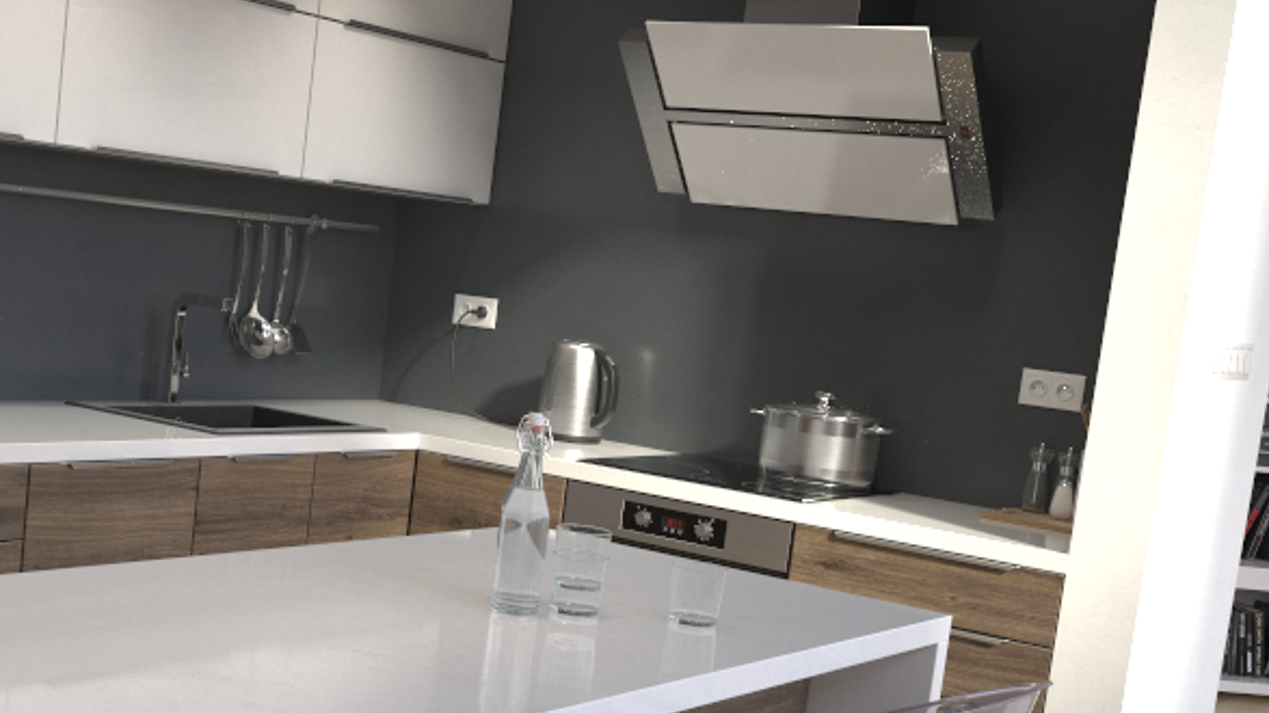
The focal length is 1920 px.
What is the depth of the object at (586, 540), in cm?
263.9
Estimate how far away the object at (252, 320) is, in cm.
518.5
